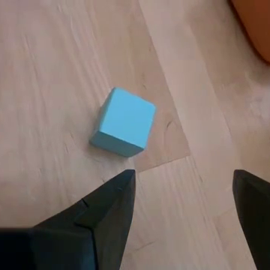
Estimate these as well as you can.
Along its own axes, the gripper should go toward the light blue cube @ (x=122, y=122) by 33 millimetres left and 14 millimetres up.
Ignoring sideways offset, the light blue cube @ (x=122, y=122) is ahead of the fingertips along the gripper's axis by 40 millimetres.
